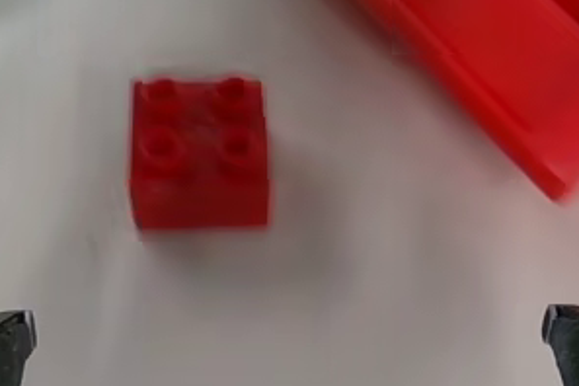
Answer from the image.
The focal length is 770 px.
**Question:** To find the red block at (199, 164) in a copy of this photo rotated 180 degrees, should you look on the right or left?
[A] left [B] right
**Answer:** B

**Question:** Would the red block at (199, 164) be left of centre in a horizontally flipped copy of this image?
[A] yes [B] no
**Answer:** B

